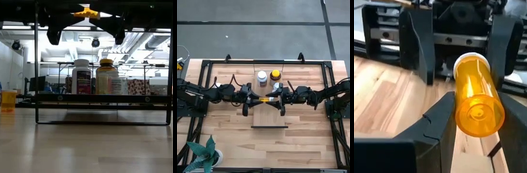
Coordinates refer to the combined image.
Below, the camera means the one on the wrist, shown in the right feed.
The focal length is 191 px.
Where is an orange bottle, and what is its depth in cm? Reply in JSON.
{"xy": [477, 99], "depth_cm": 8.6}
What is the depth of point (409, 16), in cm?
16.2
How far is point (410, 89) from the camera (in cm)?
50.7
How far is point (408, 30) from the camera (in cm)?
16.5
